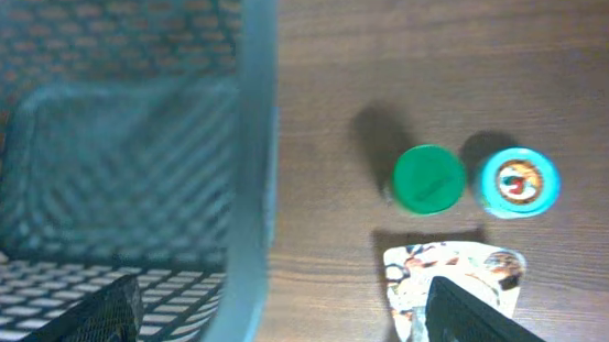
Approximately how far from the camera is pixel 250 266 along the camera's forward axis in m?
0.153

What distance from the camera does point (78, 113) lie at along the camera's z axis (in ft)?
1.487

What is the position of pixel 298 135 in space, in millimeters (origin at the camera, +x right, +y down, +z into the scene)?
(-7, -44, 447)

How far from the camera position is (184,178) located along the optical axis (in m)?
0.428

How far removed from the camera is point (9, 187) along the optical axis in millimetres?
441

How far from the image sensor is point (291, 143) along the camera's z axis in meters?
0.447

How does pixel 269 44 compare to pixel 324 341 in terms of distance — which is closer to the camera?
pixel 269 44

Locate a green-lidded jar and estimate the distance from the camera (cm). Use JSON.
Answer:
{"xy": [428, 178], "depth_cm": 34.4}

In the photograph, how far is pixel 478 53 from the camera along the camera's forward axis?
1.451 ft

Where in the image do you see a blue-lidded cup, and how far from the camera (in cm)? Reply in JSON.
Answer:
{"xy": [520, 181], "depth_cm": 38.4}

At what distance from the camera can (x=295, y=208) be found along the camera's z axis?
434 millimetres

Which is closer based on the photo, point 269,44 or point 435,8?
point 269,44

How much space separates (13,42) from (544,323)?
0.639m

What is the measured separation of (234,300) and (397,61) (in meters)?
0.384

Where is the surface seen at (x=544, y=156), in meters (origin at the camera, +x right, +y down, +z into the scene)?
(0.271, -0.016, 0.416)

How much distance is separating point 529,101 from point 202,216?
40.7 cm

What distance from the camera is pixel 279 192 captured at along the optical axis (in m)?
0.438

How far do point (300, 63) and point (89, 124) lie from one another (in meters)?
0.287

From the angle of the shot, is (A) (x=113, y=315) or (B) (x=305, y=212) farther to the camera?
(B) (x=305, y=212)

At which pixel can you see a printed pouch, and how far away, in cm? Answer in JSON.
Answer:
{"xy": [460, 261], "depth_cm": 39.7}
